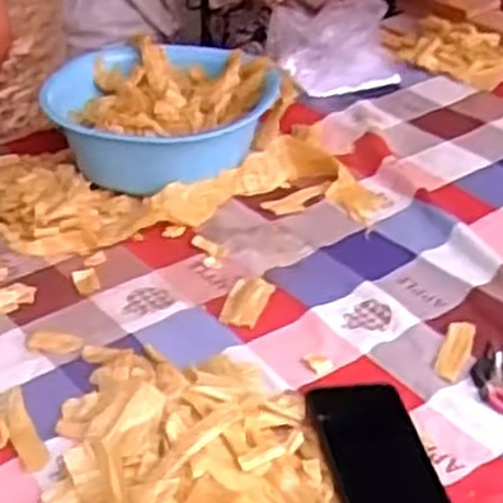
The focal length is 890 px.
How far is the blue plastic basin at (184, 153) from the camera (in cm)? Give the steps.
Edge pixels: (38, 93), (280, 93)
Actual size ≈ 29.9 cm
Size in the image = 280 - 38 = 242 px
Distance from the camera = focal length * actual size / size in the image = 890 * 29.9 / 242 = 110.0 cm
